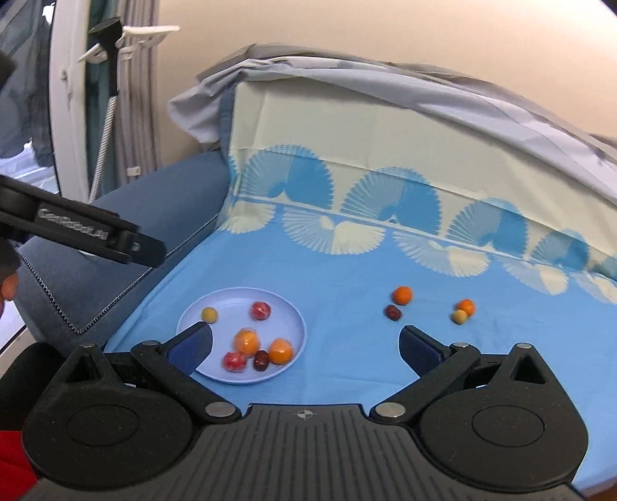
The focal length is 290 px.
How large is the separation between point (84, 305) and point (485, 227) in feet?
3.016

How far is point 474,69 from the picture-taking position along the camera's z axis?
0.639 m

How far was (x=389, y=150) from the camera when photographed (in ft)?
2.268

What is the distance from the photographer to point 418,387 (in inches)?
2.59

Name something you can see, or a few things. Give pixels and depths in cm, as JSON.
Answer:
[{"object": "plate", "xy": [293, 328], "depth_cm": 44.6}]

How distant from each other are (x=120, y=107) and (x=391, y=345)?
99.3cm

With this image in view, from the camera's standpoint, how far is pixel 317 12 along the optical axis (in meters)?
0.674

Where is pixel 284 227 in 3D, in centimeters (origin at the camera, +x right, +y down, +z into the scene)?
(-5.6, -8.0, 75.0)

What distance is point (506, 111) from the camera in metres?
0.562

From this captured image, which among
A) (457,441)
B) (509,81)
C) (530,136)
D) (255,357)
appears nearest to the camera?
(457,441)

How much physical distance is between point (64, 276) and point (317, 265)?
491 mm

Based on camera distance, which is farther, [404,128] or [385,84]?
[404,128]

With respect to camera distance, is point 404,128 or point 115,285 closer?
point 115,285

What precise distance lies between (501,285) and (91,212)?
2.437 feet

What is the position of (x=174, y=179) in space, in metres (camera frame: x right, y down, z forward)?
(-0.316, -0.191, 0.622)

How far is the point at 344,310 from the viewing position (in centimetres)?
51.1

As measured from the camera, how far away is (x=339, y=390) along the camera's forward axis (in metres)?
0.363

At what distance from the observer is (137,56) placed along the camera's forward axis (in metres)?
0.740
